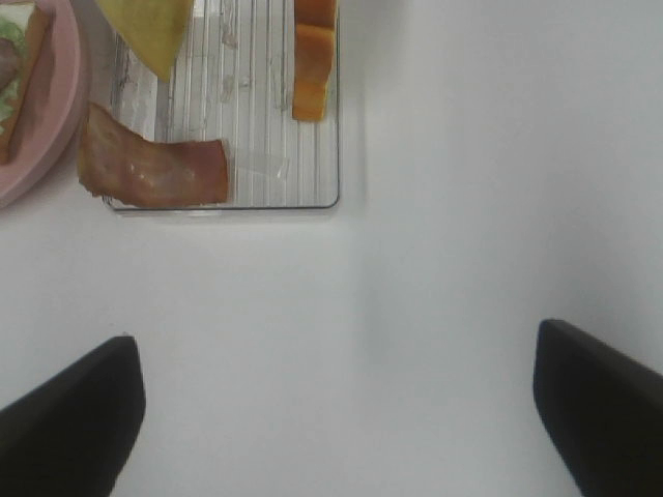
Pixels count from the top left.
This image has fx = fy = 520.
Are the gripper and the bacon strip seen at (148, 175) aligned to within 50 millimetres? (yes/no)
no
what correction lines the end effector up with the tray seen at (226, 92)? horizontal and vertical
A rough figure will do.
66 millimetres left; 33 millimetres up
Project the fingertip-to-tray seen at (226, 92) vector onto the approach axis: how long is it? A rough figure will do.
266 millimetres
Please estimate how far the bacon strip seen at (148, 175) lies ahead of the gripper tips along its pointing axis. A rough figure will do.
219 millimetres
